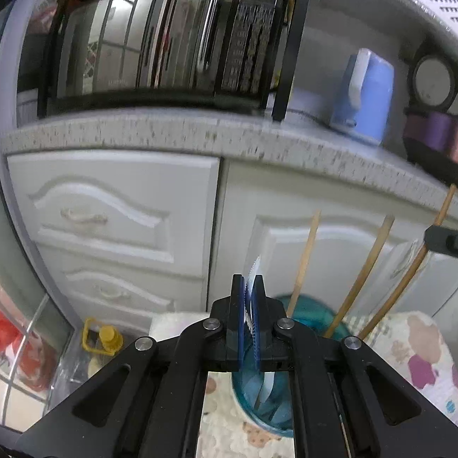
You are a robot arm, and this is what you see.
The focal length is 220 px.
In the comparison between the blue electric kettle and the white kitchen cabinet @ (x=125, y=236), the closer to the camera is the white kitchen cabinet.
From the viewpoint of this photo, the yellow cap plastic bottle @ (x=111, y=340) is 14.4 inches away.
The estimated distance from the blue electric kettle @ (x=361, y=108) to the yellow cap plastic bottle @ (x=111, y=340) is 30.8 inches.
